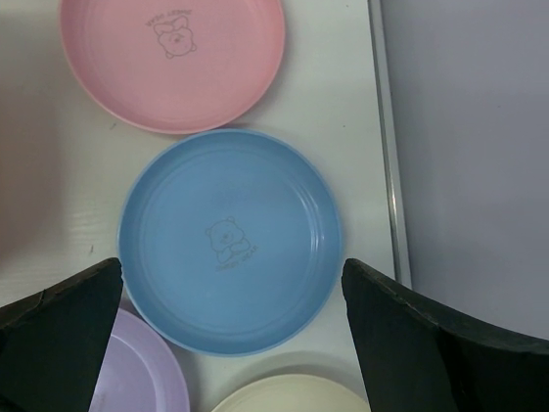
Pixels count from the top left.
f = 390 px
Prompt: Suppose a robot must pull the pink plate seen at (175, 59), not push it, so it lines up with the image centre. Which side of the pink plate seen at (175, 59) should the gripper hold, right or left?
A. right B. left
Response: A

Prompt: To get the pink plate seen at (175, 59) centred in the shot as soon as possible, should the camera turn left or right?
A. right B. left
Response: B

